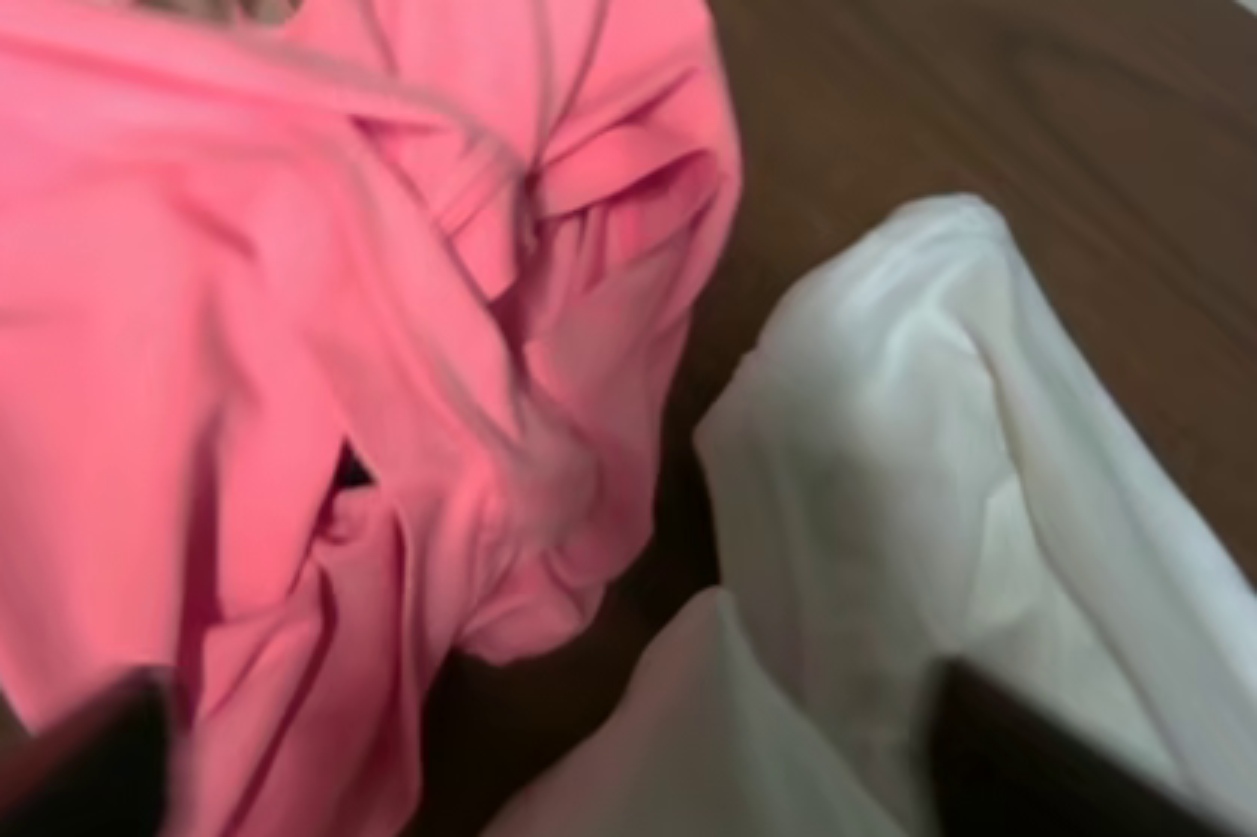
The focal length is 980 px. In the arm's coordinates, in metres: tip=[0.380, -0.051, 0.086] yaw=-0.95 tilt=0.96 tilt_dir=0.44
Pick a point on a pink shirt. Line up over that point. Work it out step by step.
Pink shirt: at (154, 157)
Where the gripper would land: (404, 782)
Gap right in the picture ≈ -0.056 m
Gap up in the picture ≈ 0.101 m
Picture right, in the arm's axes = (cos(yaw), sin(yaw)) = (cos(-0.95), sin(-0.95)) = (0.582, -0.813)
Picture up, in the arm's axes = (-sin(yaw), cos(yaw)) = (0.813, 0.582)
Move = gap right · picture right + gap up · picture up = -0.056 · (0.582, -0.813) + 0.101 · (0.813, 0.582) = (0.050, 0.104) m
Goal = tip + move = (0.380, -0.051) + (0.050, 0.104) = (0.430, 0.053) m
Distance to move = √(0.050² + 0.104²) = 0.115 m
Lined up already (within 0.02 m)? 0.115 ≥ 0.02, so no
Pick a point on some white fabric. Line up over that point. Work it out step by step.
White fabric: at (961, 520)
Where the gripper would land: (404, 782)
Gap right in the picture ≈ 0.116 m
Gap up in the picture ≈ 0.054 m
Picture right, in the arm's axes = (cos(yaw), sin(yaw)) = (cos(-0.95), sin(-0.95)) = (0.582, -0.813)
Picture up, in the arm's axes = (-sin(yaw), cos(yaw)) = (0.813, 0.582)
Move = gap right · picture right + gap up · picture up = 0.116 · (0.582, -0.813) + 0.054 · (0.813, 0.582) = (0.111, -0.063) m
Goal = tip + move = (0.380, -0.051) + (0.111, -0.063) = (0.491, -0.114) m
Distance to move = √(0.111² + (-0.063)²) = 0.128 m
Lined up already (within 0.02 m)? 0.128 ≥ 0.02, so no
